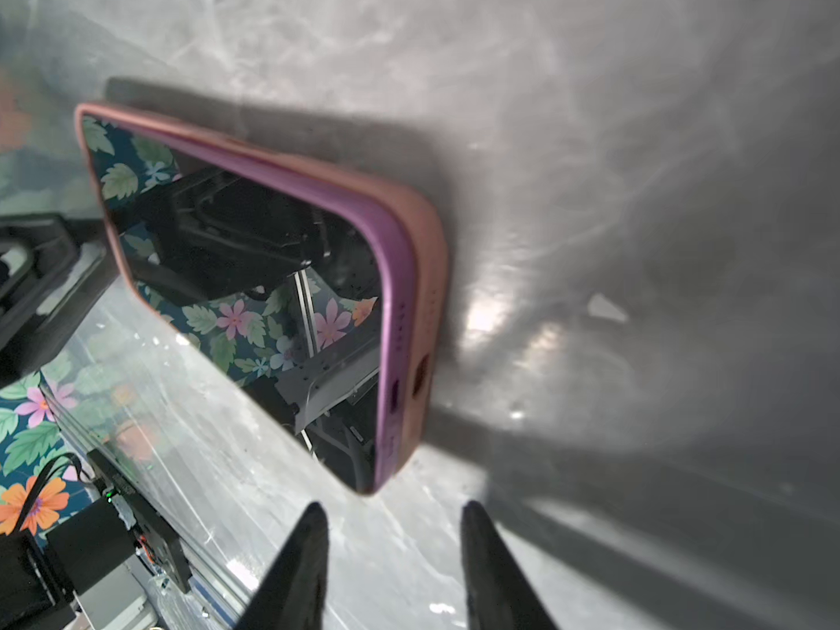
The phone sits 2.6 in from the gripper's fingertips.
